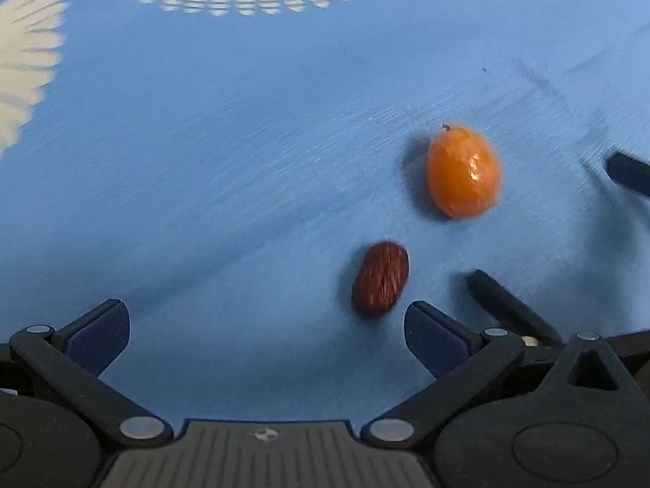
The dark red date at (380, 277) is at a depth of 7 in.
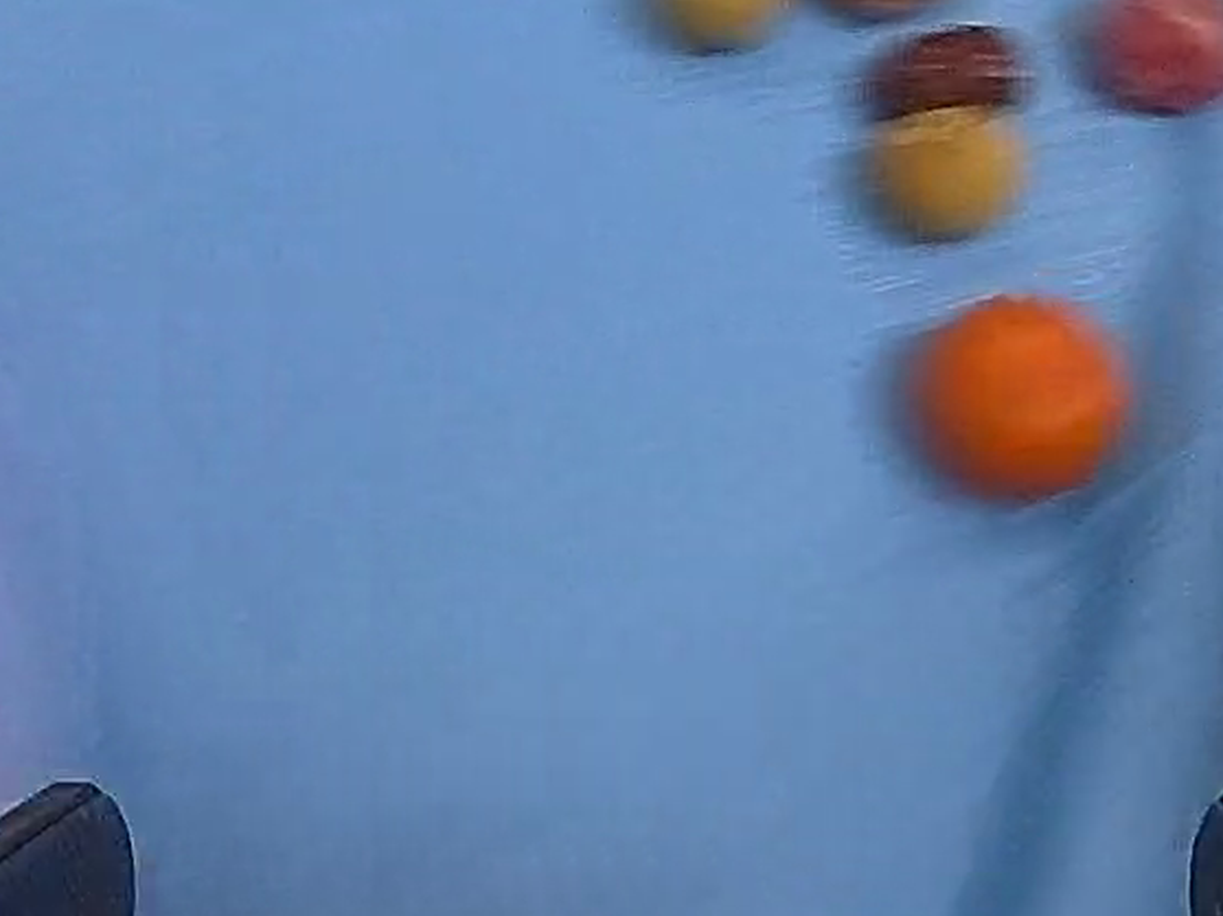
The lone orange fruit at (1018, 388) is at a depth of 11 in.
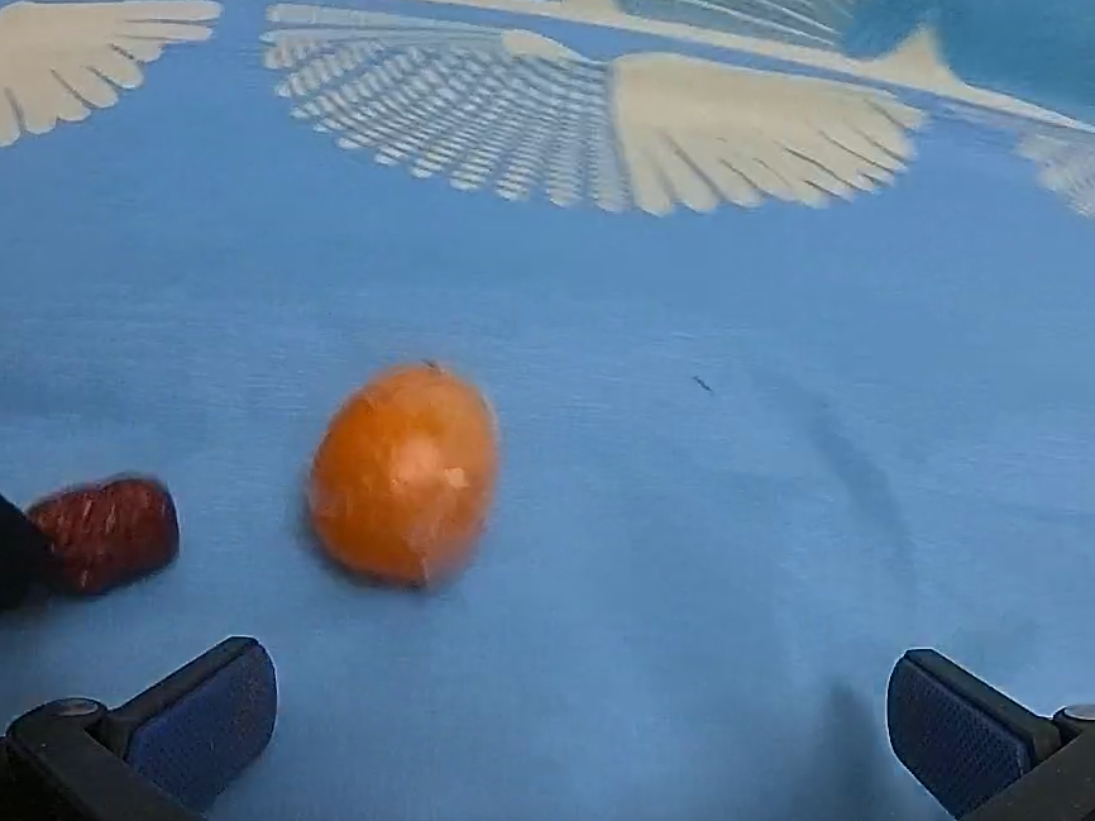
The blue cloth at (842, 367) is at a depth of 9 in.
